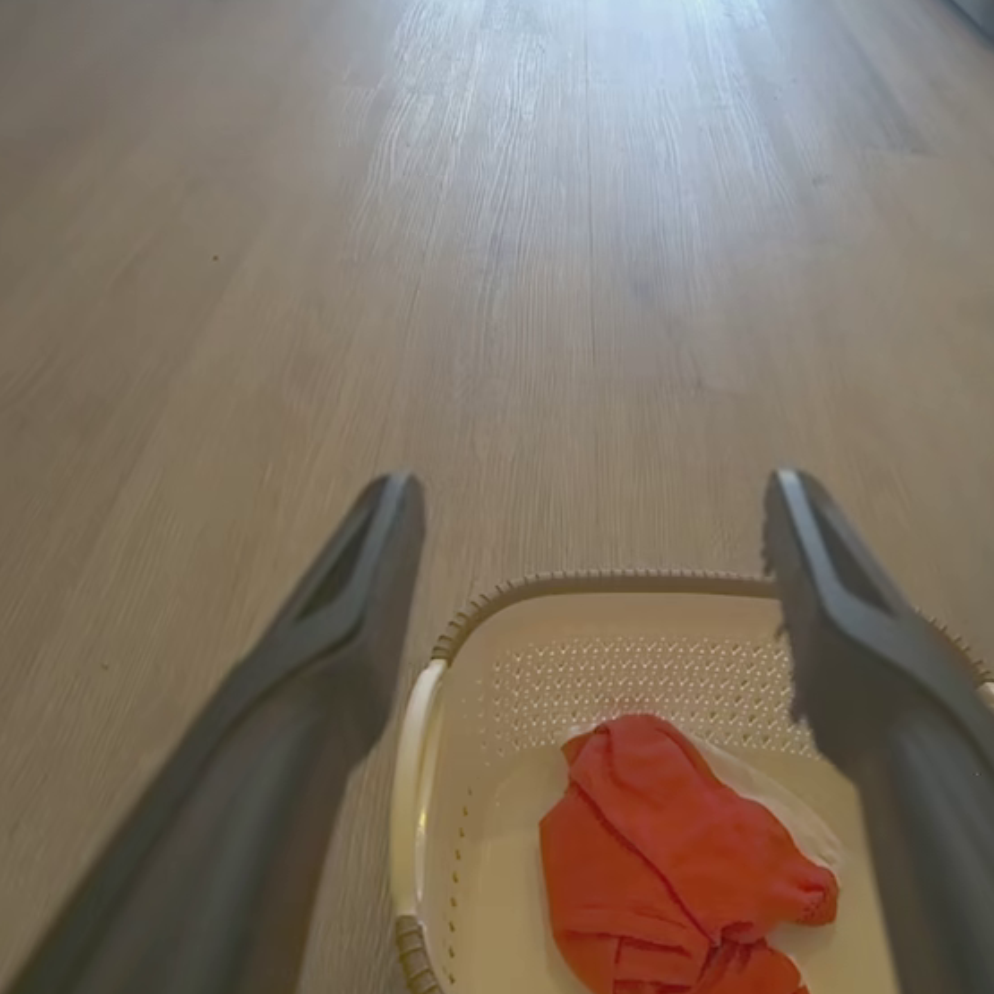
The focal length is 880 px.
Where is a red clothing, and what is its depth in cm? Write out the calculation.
Position in the image: (676, 869)
Edges: (583, 981), (757, 803)
Size in pixels = √((757 - 583)² + (981 - 803)²) = 249 px
True size ≈ 13.2 cm
Distance from the camera = focal length · true size / size in pixels = 880 · 13.2 / 249 = 46.7 cm
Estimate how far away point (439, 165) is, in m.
1.095
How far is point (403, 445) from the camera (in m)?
0.739
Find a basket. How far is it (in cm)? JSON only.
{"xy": [574, 649], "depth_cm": 50.0}
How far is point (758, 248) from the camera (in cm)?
105.3
